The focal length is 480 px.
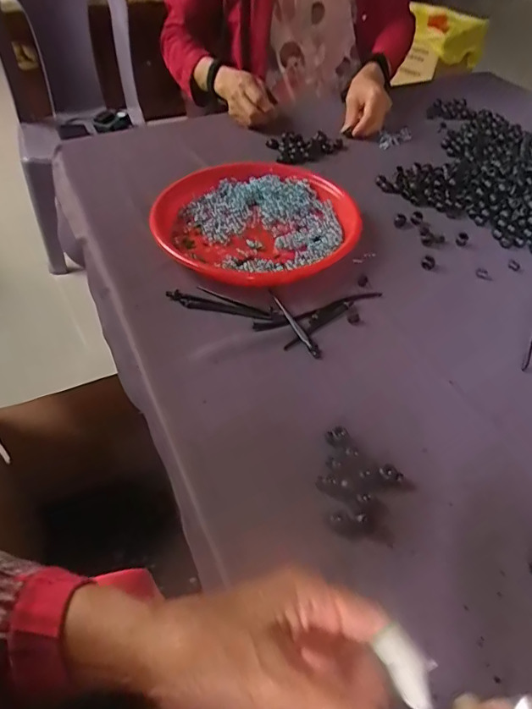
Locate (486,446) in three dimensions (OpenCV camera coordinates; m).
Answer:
(0.189, 0.079, 0.415)

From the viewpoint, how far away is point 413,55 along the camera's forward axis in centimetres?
156.7

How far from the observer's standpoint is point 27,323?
147.9 cm

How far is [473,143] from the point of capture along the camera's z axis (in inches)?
31.04

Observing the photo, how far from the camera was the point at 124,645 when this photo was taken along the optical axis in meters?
0.232

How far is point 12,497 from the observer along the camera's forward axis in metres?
0.772

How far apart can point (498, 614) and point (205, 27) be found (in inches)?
43.87

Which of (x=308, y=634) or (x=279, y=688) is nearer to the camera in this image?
(x=279, y=688)

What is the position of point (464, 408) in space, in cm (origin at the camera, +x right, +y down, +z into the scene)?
(18.3, 5.0, 44.5)

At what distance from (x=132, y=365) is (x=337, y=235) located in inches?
11.79

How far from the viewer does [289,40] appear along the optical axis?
3.069ft

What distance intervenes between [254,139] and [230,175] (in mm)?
178

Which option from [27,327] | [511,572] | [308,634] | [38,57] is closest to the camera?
[308,634]

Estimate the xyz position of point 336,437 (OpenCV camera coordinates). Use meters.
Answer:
(0.059, 0.070, 0.404)

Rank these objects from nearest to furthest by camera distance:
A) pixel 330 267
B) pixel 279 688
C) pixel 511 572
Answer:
pixel 279 688
pixel 511 572
pixel 330 267

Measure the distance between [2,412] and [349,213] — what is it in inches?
21.98

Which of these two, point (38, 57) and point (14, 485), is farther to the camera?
point (38, 57)

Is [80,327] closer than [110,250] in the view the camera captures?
No

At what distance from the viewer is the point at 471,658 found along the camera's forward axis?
0.997 ft

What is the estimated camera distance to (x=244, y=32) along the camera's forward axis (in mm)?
934

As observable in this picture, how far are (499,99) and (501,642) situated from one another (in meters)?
0.942

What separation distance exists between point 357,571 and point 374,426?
0.401 feet

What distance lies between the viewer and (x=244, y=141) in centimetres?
82.2
